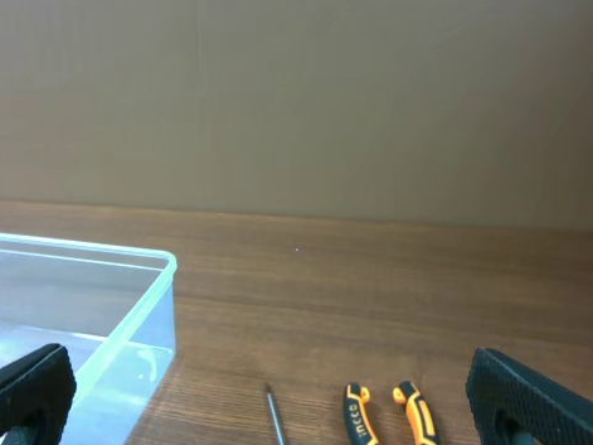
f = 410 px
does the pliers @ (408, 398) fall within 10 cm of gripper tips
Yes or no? No
